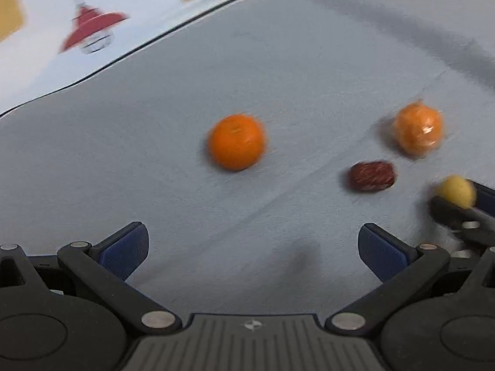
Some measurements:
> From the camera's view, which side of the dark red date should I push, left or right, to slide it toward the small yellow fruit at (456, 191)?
left
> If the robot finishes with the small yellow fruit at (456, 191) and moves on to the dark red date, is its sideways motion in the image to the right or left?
left
